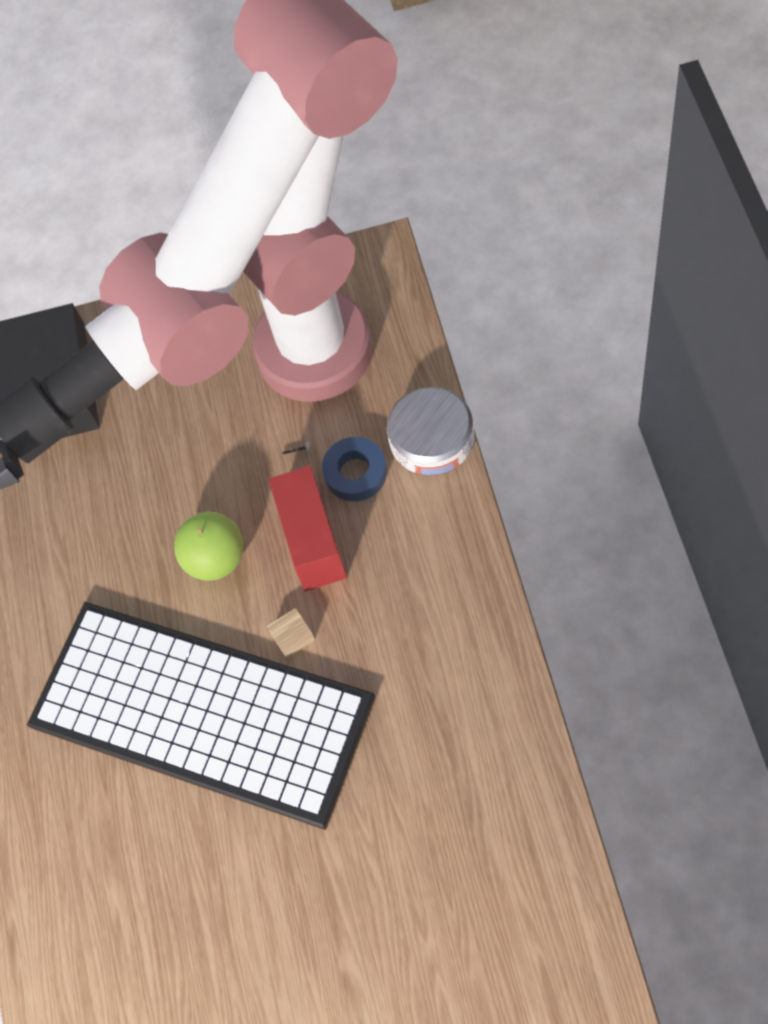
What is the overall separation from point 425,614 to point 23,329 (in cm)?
52.5

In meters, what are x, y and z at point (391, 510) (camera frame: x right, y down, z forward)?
(0.007, -0.001, 1.367)

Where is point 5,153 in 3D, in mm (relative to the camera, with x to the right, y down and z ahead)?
(-672, -637, 2474)

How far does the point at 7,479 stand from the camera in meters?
1.173

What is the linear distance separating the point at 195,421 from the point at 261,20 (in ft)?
1.503

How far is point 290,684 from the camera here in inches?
50.54

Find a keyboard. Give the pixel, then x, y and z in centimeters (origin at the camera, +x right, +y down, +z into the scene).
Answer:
[204,713], at (-16.5, 18.5, 128.2)

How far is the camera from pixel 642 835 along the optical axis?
6.064 feet

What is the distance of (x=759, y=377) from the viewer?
1.432 metres

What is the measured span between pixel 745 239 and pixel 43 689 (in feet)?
2.630

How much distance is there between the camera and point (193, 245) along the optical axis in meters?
1.168

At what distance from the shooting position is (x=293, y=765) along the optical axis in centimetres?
125.4

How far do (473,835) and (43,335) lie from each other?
2.221ft

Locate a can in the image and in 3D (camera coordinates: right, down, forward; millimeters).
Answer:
[430,430], at (45, -80, 1360)

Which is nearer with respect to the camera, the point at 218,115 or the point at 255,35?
the point at 255,35

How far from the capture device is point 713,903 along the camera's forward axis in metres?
1.802

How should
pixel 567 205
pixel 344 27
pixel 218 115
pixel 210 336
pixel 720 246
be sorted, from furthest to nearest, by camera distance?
1. pixel 218 115
2. pixel 567 205
3. pixel 720 246
4. pixel 210 336
5. pixel 344 27

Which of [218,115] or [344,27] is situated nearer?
[344,27]

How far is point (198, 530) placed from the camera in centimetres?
131.2
